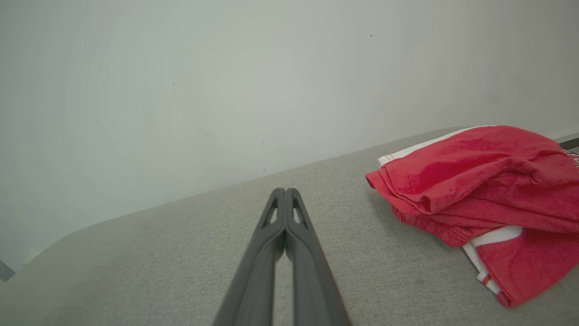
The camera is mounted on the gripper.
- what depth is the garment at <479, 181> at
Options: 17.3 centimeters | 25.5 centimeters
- 17.3 centimeters
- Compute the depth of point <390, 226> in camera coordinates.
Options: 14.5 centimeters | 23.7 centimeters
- 23.7 centimeters
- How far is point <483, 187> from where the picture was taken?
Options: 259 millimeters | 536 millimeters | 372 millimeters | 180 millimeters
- 180 millimeters
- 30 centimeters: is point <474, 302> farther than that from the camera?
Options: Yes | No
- No
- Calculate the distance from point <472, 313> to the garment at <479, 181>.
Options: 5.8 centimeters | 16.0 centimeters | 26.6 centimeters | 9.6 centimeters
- 9.6 centimeters
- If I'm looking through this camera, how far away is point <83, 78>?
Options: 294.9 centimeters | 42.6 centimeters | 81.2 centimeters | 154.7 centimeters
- 42.6 centimeters
